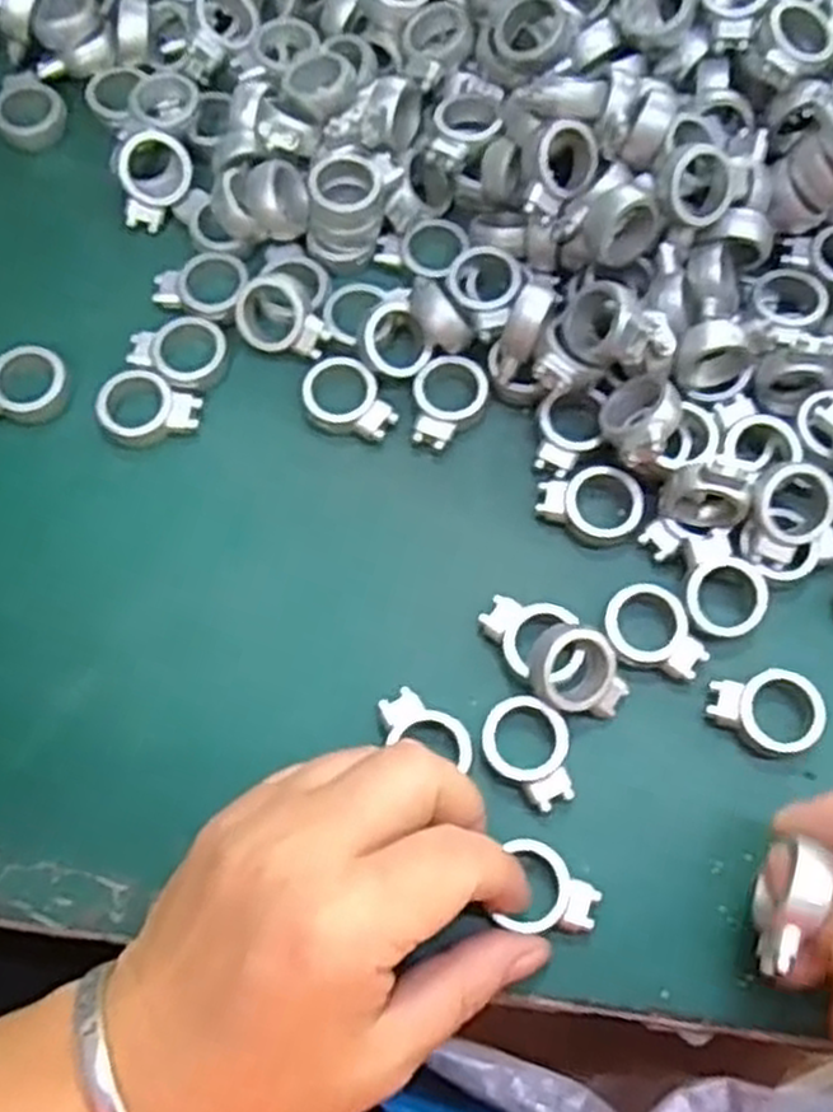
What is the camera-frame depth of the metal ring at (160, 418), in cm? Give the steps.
Opposite edges: (94, 408), (202, 408)
Real size across the view ~ 3.7 cm
Apparent size = 202 - 94 = 108 px
Focal length ~ 960 px
Depth = focal length * real size / apparent size = 960 * 3.7 / 108 = 32.9 cm
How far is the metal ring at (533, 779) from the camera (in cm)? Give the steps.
Opposite edges: (535, 697), (535, 808)
Real size across the view ~ 3.4 cm
Apparent size = 808 - 697 = 111 px
Depth = focal length * real size / apparent size = 960 * 3.4 / 111 = 29.4 cm
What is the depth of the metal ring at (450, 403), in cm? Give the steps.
Opposite edges: (442, 355), (442, 450)
Real size across the view ~ 3.3 cm
Apparent size = 450 - 355 = 95 px
Depth = focal length * real size / apparent size = 960 * 3.3 / 95 = 33.3 cm
